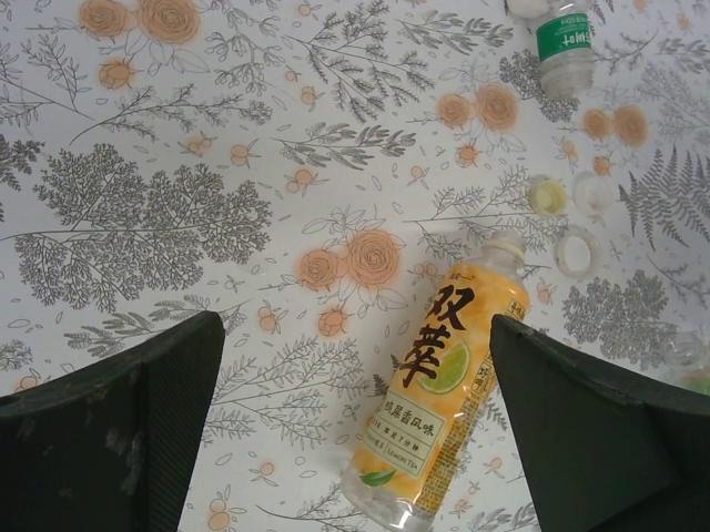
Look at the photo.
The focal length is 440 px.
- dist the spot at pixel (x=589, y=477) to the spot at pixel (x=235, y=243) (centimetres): 25.4
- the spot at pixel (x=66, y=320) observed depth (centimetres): 26.6
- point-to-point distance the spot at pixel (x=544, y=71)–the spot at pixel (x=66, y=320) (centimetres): 40.4
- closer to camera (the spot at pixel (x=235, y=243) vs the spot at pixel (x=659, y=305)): spot at pixel (x=235, y=243)
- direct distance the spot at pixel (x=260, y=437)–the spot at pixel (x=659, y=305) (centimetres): 37.2
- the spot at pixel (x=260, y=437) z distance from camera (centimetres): 29.2
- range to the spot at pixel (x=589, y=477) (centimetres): 8.6
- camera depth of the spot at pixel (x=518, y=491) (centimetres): 34.2
